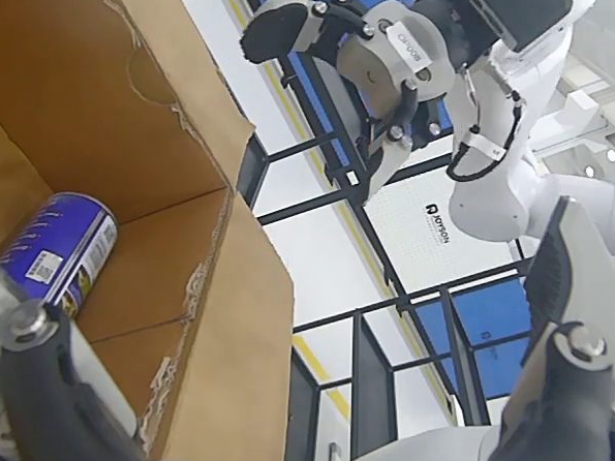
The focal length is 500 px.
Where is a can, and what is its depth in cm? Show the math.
Location: (58, 254)
Edges: (24, 228), (100, 268)
Span in pixels = sqrt((100 - 24)^2 + (268 - 228)^2) = 86 px
Actual span ≈ 5.9 cm
Distance from the camera = focal length * actual span / span in pixels = 500 * 5.9 / 86 = 34.3 cm
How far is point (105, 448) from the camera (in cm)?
7.2
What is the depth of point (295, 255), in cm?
271.0
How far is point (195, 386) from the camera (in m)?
0.278
